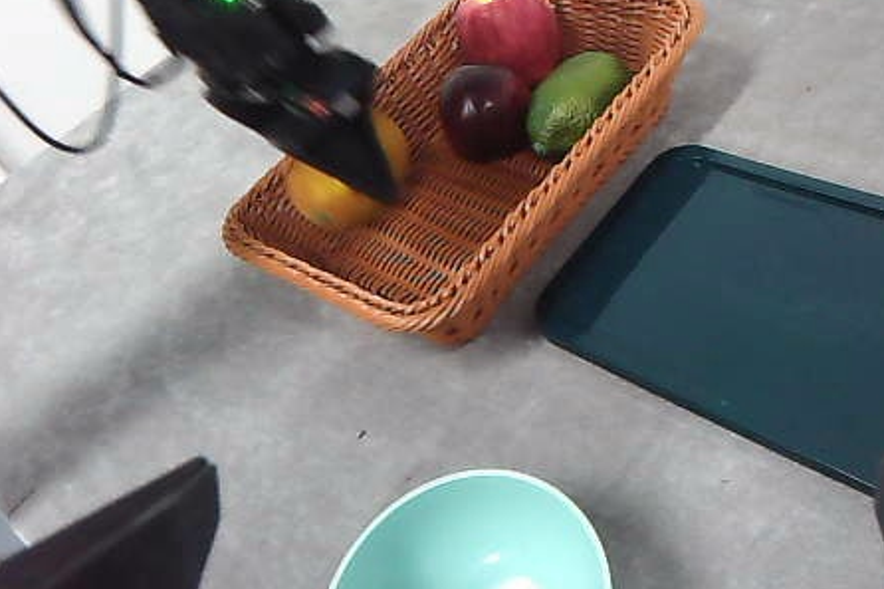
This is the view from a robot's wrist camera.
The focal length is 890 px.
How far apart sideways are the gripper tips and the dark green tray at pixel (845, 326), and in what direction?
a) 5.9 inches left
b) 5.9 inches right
b
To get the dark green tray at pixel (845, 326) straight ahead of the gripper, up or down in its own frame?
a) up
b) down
b
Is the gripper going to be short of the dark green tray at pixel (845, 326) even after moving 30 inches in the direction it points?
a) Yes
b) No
b
